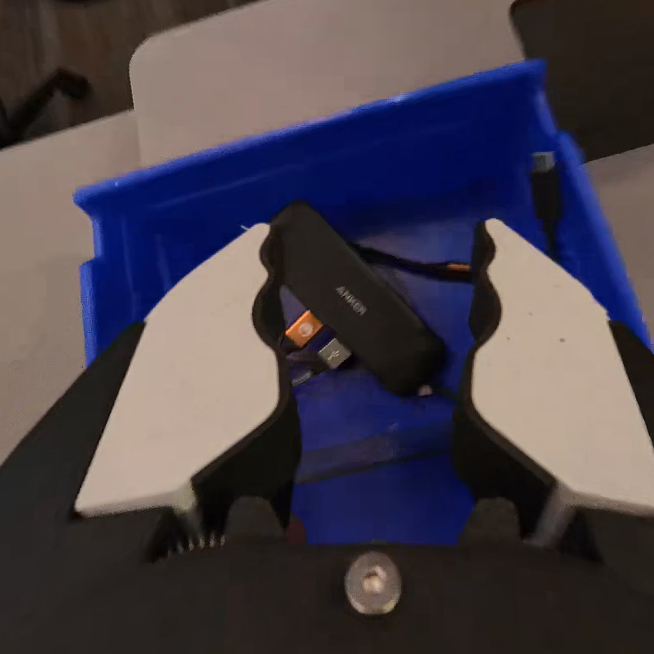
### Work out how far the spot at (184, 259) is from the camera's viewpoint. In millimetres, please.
It's about 271 mm away.

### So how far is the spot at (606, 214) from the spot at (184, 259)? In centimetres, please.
Roughly 24.7 cm.

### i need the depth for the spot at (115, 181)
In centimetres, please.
The spot at (115, 181) sits about 20.8 cm away.

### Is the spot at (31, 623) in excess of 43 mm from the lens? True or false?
True.

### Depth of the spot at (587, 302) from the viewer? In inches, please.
Depth: 3.5 in.

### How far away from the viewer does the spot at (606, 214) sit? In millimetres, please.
Its depth is about 247 mm.

